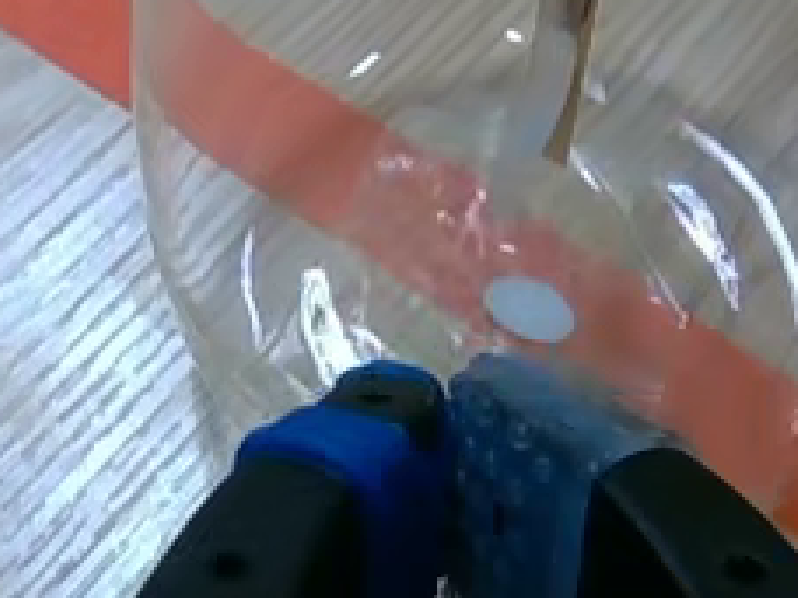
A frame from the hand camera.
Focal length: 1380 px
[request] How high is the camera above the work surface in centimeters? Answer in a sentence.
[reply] The camera is 15.1 centimeters above the work surface.
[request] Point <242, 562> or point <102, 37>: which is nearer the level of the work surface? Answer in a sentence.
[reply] The one that's lower is point <102, 37>.
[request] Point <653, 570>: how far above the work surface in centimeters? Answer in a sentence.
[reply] Point <653, 570> is 6.5 centimeters above the work surface.
